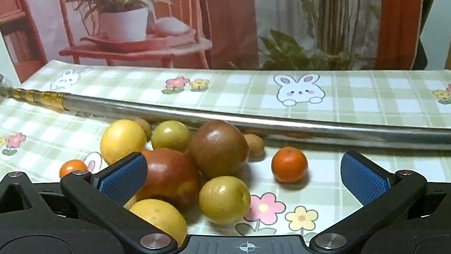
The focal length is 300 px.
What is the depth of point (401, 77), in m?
0.49
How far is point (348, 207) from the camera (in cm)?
28.8
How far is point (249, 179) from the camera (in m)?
0.34
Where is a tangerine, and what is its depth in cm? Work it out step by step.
Pixel: (289, 164)
Endpoints: (271, 165), (307, 165)
Apparent size = 307 - 271 = 36 px
Real size ~ 4.1 cm
Distance = focal length * real size / apparent size = 300 * 4.1 / 36 = 34.2 cm
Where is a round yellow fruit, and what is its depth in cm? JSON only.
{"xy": [123, 139], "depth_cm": 34.8}
